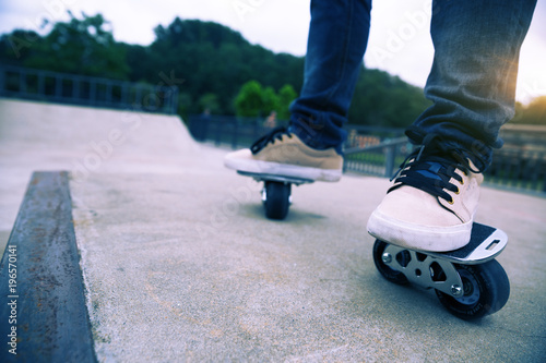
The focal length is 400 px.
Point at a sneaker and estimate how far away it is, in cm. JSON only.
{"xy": [429, 201], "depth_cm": 52.4}
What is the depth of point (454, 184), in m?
0.541
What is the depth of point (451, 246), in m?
0.489
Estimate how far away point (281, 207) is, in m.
0.885
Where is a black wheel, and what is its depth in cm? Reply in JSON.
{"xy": [478, 291], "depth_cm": 48.9}
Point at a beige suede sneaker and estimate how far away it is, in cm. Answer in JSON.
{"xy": [286, 158], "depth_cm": 85.7}
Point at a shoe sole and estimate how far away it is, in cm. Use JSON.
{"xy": [284, 170], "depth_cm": 85.1}
